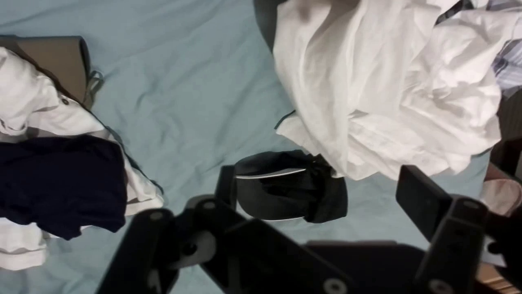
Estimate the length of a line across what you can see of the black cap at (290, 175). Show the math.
Actual span ≈ 14.0 cm
Opposite edges: (289, 219), (292, 150)
Apparent span = √((292 − 289)² + (219 − 150)²) = 69 px
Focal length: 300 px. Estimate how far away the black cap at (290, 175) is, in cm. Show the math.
Depth = focal length × actual span / apparent span = 300 × 14.0 / 69 = 60.9 cm
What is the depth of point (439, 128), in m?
0.399
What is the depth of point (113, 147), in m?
0.456
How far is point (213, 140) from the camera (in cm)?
52.0
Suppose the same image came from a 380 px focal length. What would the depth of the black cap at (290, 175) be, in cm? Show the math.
Depth = focal length × actual span / apparent span = 380 × 14.0 / 69 = 77.1 cm
